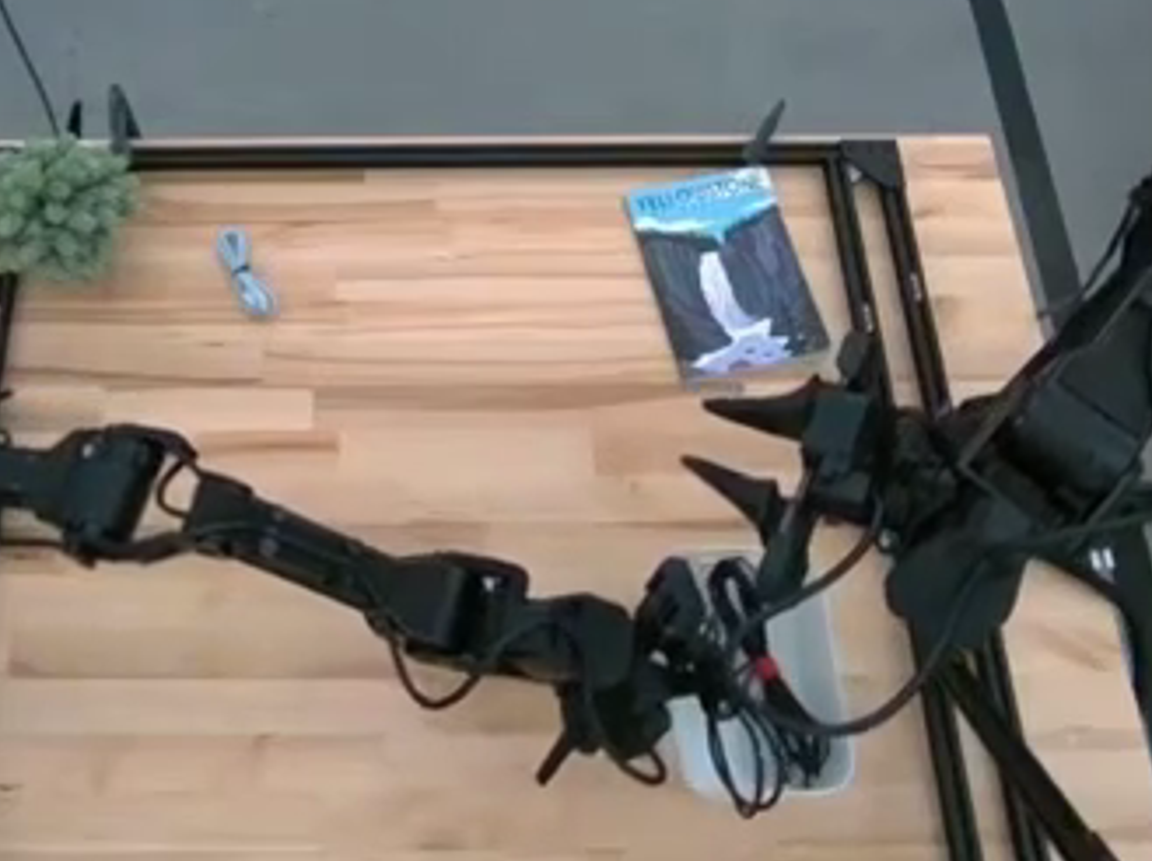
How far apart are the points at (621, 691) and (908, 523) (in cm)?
23.6
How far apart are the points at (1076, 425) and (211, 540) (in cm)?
51.7
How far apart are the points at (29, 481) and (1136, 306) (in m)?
0.723
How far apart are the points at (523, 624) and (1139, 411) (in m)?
0.386
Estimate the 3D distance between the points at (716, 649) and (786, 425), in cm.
22.7
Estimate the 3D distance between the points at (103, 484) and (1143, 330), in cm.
64.8
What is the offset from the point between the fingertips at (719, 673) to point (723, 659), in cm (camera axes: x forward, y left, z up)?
-2.2, 0.3, 1.8
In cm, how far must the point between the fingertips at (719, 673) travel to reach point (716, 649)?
3.0
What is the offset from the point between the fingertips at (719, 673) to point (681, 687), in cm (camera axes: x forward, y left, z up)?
-0.3, 3.2, -1.0
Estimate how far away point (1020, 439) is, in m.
0.622
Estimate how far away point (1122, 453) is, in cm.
60.5
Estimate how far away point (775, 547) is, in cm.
67.5
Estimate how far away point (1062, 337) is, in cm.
83.0
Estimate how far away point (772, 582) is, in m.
0.666
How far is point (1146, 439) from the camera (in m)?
0.611
